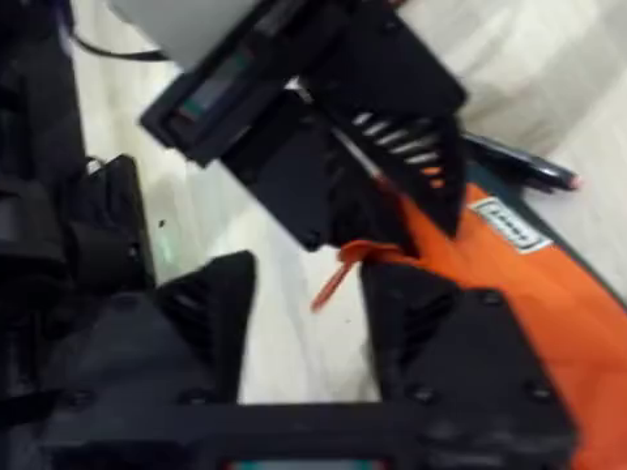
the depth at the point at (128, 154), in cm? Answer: 45.8
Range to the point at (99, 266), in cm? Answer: 38.9
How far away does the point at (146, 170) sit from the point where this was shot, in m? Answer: 0.452
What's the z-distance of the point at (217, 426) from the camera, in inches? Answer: 3.8
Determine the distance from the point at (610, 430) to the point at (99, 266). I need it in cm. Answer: 35.7
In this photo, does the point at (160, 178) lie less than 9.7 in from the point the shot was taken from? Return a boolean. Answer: false
